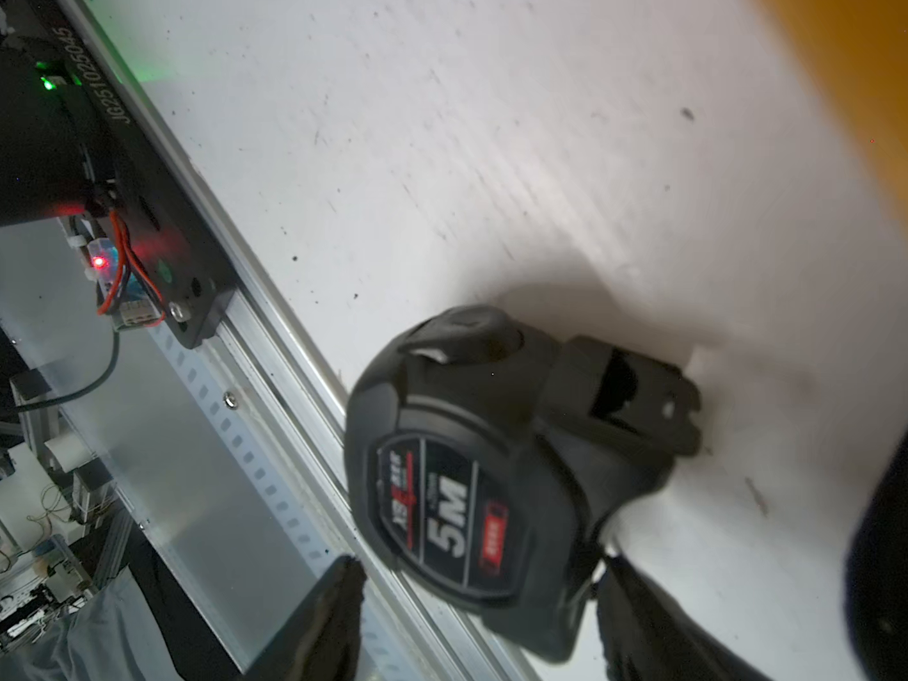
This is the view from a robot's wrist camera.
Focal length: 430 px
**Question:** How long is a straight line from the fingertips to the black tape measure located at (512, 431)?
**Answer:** 39 millimeters

